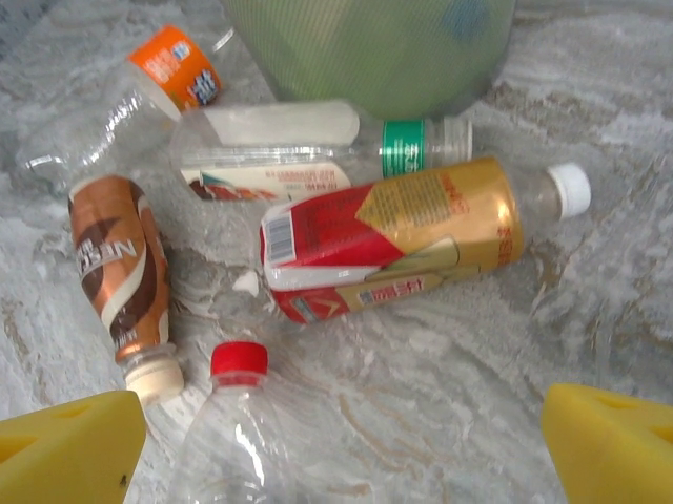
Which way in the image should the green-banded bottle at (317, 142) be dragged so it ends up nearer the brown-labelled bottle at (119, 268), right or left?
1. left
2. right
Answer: 1. left
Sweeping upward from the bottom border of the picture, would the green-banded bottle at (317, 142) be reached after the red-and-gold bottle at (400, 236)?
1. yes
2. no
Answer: 1. yes
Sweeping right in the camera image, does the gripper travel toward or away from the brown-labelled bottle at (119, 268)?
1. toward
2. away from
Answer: 2. away from
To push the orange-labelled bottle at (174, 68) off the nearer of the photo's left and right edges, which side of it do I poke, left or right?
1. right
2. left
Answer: 1. right
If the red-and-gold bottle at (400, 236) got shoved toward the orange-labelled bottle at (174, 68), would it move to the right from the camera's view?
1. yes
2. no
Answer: 2. no
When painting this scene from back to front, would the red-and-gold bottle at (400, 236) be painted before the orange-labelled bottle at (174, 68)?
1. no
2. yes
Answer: 1. no
